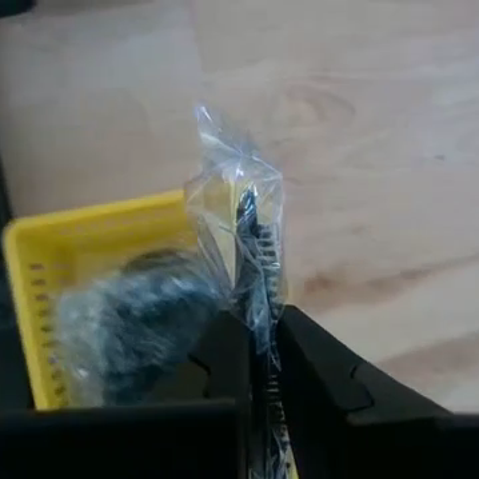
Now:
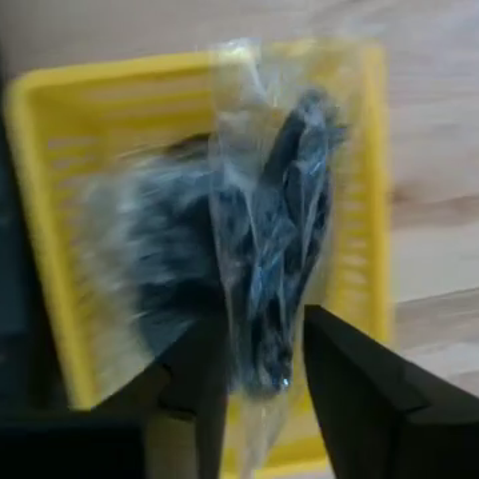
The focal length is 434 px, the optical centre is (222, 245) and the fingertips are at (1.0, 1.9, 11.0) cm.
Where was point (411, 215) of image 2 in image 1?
[342, 296]
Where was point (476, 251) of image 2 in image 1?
[397, 322]
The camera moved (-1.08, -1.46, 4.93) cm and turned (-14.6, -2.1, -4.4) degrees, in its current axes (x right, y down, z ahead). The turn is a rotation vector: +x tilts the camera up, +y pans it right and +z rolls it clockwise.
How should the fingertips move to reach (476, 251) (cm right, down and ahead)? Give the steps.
Same point in image 1: (397, 322)
Lens distortion: small
Without the rotation = (397, 322) rotated by (14.6, 2.1, 4.4) degrees = (411, 225)
Shift in x = 411 - 476 = -65 px
Pixels from centre = 411 - 222 = 189 px
Depth = (focal length · move right - pixels from centre · move ahead) / shift = (434 · (-1.08) - 189 · 4.93) / (-65) = (-468.72 - 931.77) / (-65) = -1400.49 / (-65) = 21.5 cm
Right of the camera = (x - centre x) · depth / focal length = (476 - 222) · 21.5 / 434 = 12.6 cm
Down from the camera = (y - centre y) · depth / focal length = (251 - 245) · 21.5 / 434 = 0.3 cm
From the fingertips = (right, down, depth) - fingertips = (12.6, 0.3, 21.5) - (1.0, 1.9, 11.0) = (11.6, -1.6, 10.5) cm
Between the fingers? no
